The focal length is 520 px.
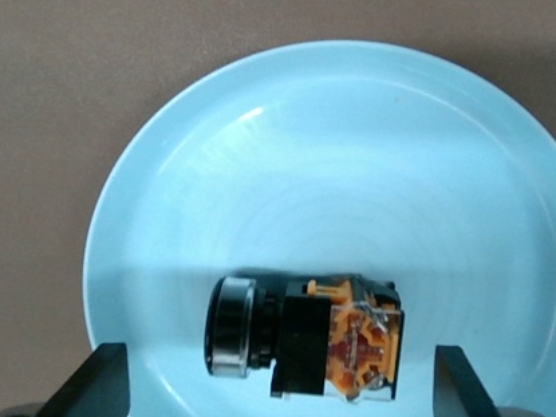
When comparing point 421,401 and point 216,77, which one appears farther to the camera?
point 421,401

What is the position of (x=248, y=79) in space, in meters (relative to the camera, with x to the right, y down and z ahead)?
(-0.010, -0.044, 0.177)

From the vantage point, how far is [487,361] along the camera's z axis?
19.6 cm

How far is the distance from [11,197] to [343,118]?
5.28 inches

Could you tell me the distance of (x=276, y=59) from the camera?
172mm

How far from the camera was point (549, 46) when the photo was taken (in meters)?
0.171

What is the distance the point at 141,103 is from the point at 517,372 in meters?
0.174

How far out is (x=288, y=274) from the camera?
0.659 feet

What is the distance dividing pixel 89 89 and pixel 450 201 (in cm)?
14.0

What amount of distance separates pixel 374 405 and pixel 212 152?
0.388 ft

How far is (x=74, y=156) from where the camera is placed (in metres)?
0.203

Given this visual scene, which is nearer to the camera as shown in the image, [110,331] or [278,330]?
[278,330]

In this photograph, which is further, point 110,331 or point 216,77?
point 110,331

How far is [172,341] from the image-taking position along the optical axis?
211mm

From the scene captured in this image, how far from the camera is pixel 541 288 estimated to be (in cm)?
18.5

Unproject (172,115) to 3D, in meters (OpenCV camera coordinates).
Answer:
(-0.036, -0.032, 0.181)

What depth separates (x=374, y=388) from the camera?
181 mm

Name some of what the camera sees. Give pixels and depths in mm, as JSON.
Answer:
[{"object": "blue plate", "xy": [343, 158], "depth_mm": 186}, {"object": "orange switch", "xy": [307, 337], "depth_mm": 178}]
